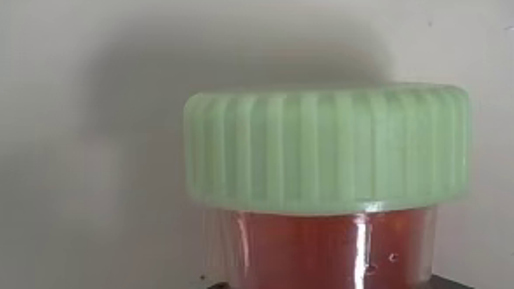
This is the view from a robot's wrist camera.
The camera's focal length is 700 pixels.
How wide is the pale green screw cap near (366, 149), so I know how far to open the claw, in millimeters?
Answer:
about 13 millimeters
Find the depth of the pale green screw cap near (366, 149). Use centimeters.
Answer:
about 7 centimeters
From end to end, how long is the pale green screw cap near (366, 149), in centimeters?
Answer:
about 3 centimeters
